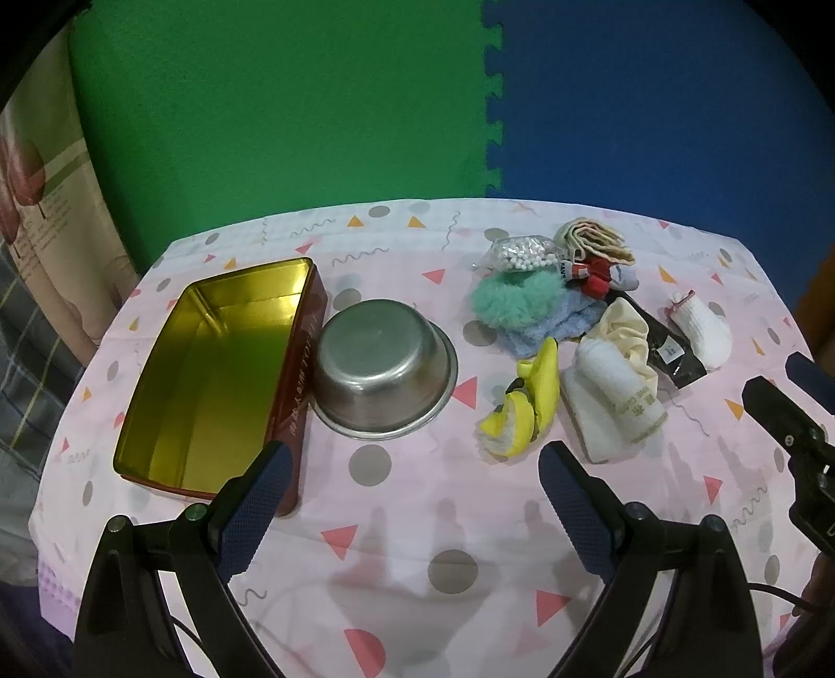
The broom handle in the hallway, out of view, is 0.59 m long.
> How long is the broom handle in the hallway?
0.59 m
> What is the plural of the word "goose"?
The plural of "goose" is "geese".
> Camera-to-thing seen at (600, 274) range (centimetres)?
22.2 centimetres from the camera.
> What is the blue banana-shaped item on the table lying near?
It's yellow, not blue; it's near some pale cloths.
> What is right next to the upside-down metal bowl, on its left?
A rectangular tray with a shiny gold inside is just to the left of the bowl.
> Is it the fluffy mint-green scrunchie seen at (517, 300) or the crumpled yellow rubber glove seen at (522, 402) that's farther from the camera?
It's the fluffy mint-green scrunchie.
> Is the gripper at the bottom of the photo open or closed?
It's open.
